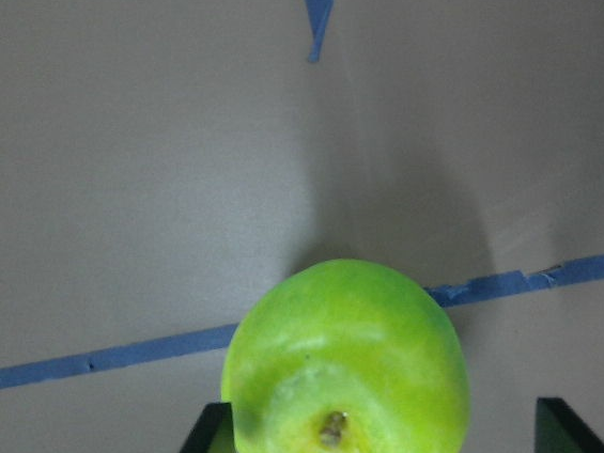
<question>In your own frame, how far and which ways do you need to move to touch the apple, in cm? Reply in plain English.</question>
<answer>It needs 1.1cm left, 1.6cm up and 1.5cm back.</answer>
